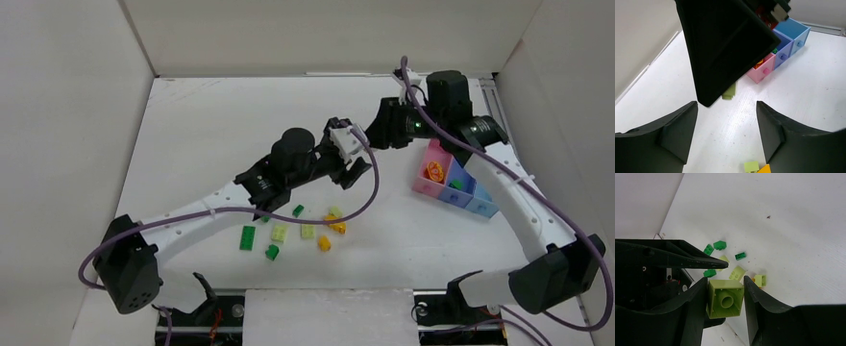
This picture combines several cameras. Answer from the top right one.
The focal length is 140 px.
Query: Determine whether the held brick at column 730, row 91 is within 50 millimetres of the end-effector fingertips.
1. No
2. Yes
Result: 2
